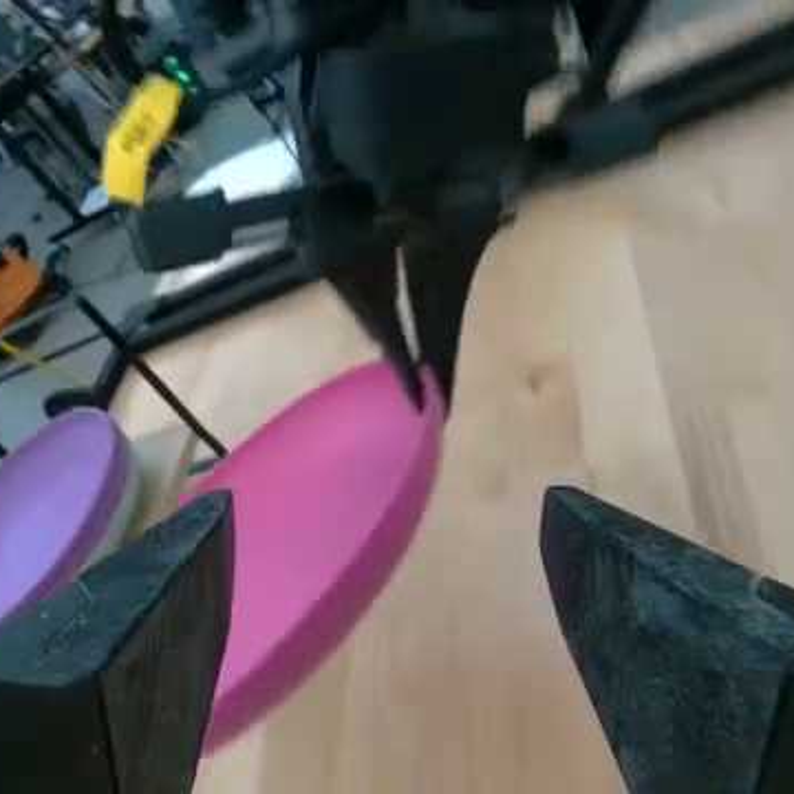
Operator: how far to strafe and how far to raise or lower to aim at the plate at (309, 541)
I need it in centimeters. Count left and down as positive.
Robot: (+1.6, +8.1)
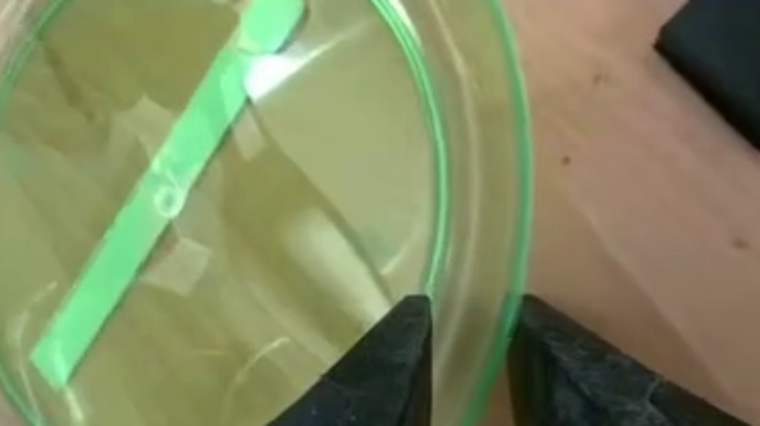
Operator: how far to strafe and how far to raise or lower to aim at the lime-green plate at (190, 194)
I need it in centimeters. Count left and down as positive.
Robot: (+5.4, -1.5)
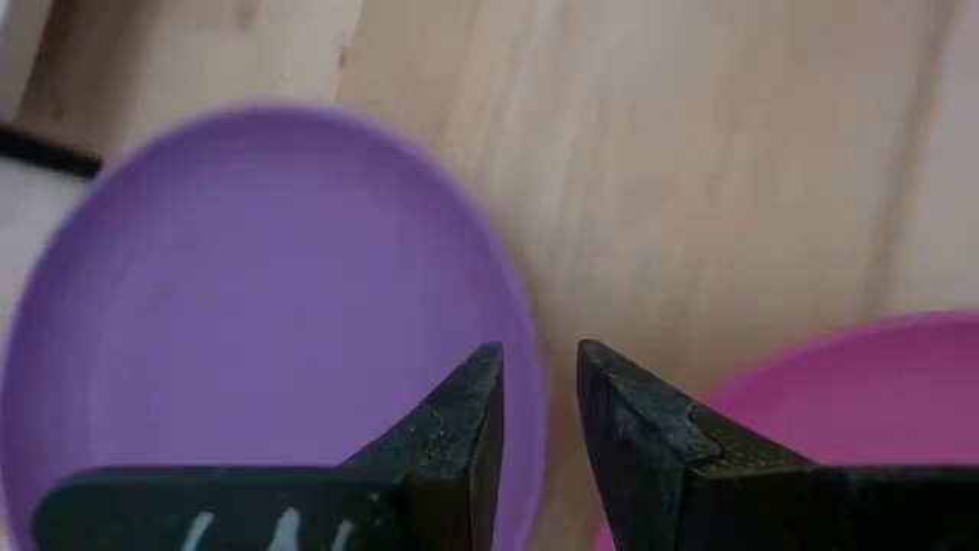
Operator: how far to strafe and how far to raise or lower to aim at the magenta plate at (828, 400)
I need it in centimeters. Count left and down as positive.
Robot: (-8.3, +2.3)
